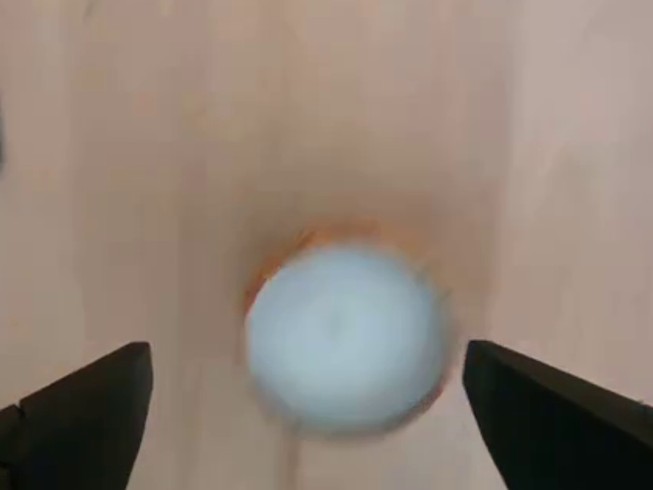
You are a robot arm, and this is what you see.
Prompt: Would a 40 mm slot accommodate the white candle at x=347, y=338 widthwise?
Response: no

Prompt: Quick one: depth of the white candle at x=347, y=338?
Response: I'd estimate 14.4 cm.

